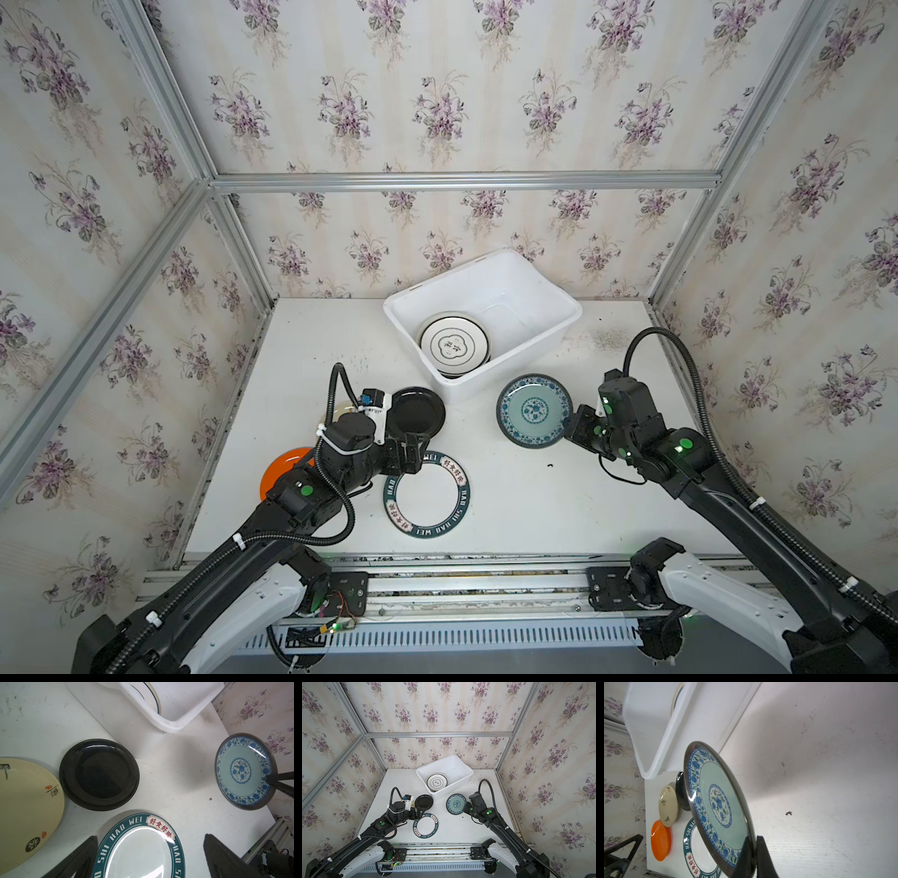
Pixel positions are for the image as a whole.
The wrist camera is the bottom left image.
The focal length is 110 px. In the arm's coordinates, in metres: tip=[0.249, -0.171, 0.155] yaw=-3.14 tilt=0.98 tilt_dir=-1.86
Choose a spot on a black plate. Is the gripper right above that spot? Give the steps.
Black plate: at (99, 774)
Spot straight below the gripper: (121, 839)
Gap right in the image ≈ -0.062 m
Gap up in the image ≈ 0.116 m
Image right, in the arm's axes = (cos(yaw), sin(yaw)) = (cos(-3.14), sin(-3.14)) = (-1.000, -0.002)
Image up, in the arm's axes = (-sin(yaw), cos(yaw)) = (0.002, -1.000)
Move = gap right × image right + gap up × image up = -0.062 × (-1.000, -0.002) + 0.116 × (0.002, -1.000) = (0.062, -0.116) m
Goal = tip + move = (0.249, -0.171) + (0.062, -0.116) = (0.311, -0.287) m
Distance to move = √(0.062² + (-0.116)²) = 0.132 m
Lined up (within 0.02 m)? 0.132 ≥ 0.02, so no
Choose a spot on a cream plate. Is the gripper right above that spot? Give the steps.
Cream plate: at (25, 804)
Spot straight below the gripper: (121, 839)
Gap right in the image ≈ -0.155 m
Gap up in the image ≈ 0.048 m
Image right, in the arm's axes = (cos(yaw), sin(yaw)) = (cos(-3.14), sin(-3.14)) = (-1.000, -0.002)
Image up, in the arm's axes = (-sin(yaw), cos(yaw)) = (0.002, -1.000)
Move = gap right × image right + gap up × image up = -0.155 × (-1.000, -0.002) + 0.048 × (0.002, -1.000) = (0.155, -0.048) m
Goal = tip + move = (0.249, -0.171) + (0.155, -0.048) = (0.404, -0.219) m
Distance to move = √(0.155² + (-0.048)²) = 0.162 m
Lined up (within 0.02 m)? 0.162 ≥ 0.02, so no
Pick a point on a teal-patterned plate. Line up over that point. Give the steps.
Teal-patterned plate: at (244, 770)
Spot straight below the gripper: (121, 839)
Gap right in the image ≈ 0.230 m
Gap up in the image ≈ 0.126 m
Image right, in the arm's axes = (cos(yaw), sin(yaw)) = (cos(-3.14), sin(-3.14)) = (-1.000, -0.002)
Image up, in the arm's axes = (-sin(yaw), cos(yaw)) = (0.002, -1.000)
Move = gap right × image right + gap up × image up = 0.230 × (-1.000, -0.002) + 0.126 × (0.002, -1.000) = (-0.230, -0.126) m
Goal = tip + move = (0.249, -0.171) + (-0.230, -0.126) = (0.019, -0.297) m
Distance to move = √((-0.230)² + (-0.126)²) = 0.262 m
Lined up to begin with (within 0.02 m)? 0.262 ≥ 0.02, so no
